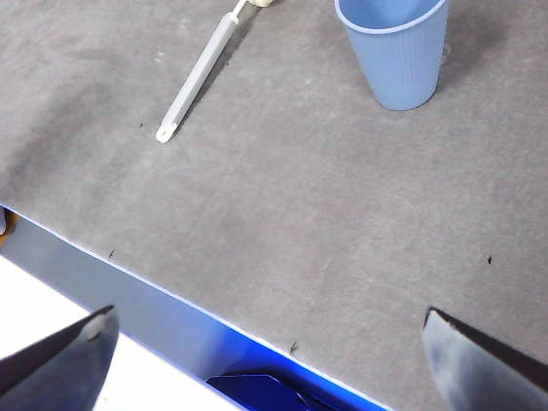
- Is the gripper going to be short of the brush handle even after moving 70 cm in the direction it points? Return a boolean.
- false
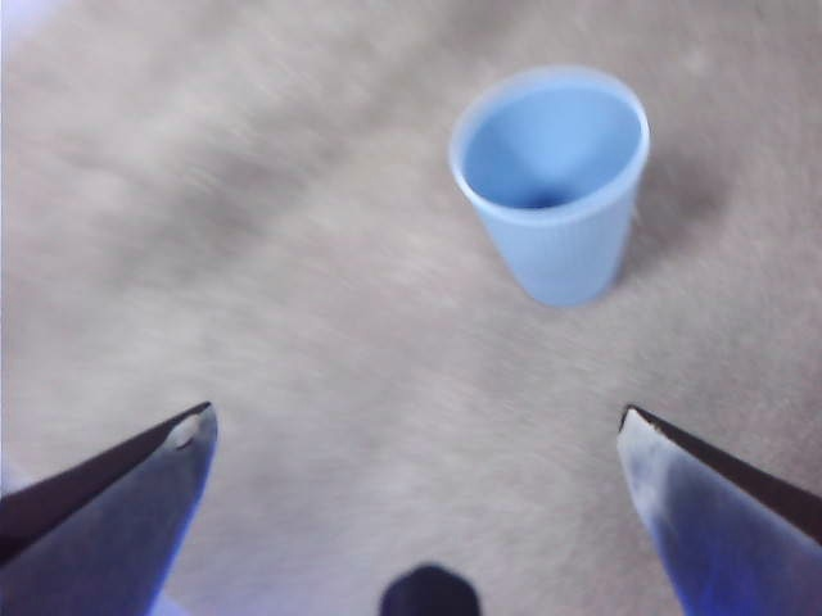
- Is the gripper going to be short of the cup even after moving 50 cm in the direction it points? Return a boolean.
- false
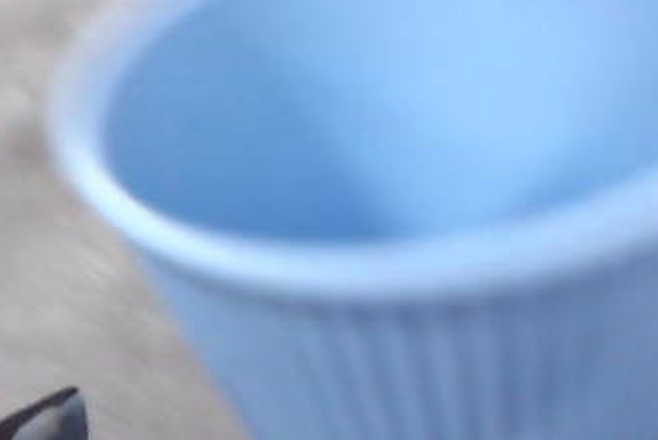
- Is the gripper going to be short of the cup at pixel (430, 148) even after moving 5 cm in the direction it points? Return a boolean.
- false
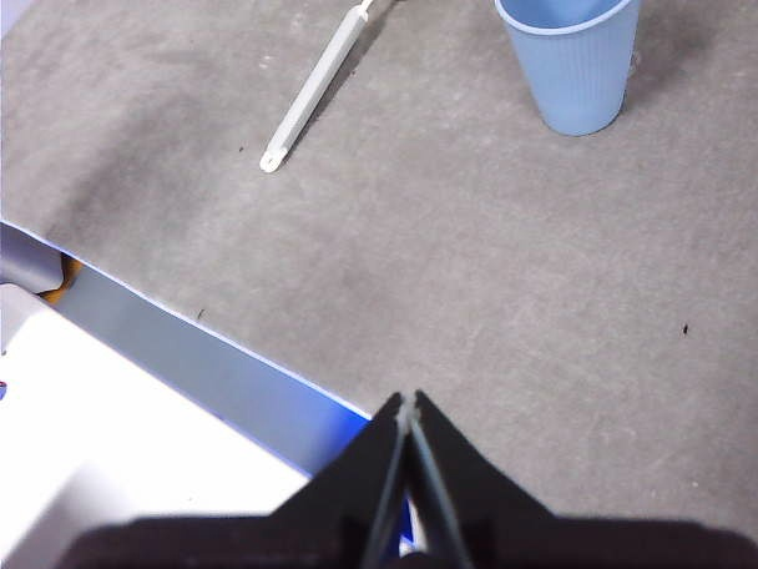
- Is the gripper going to be short of the cup even after moving 45 cm in the direction it points? Return a boolean.
- false
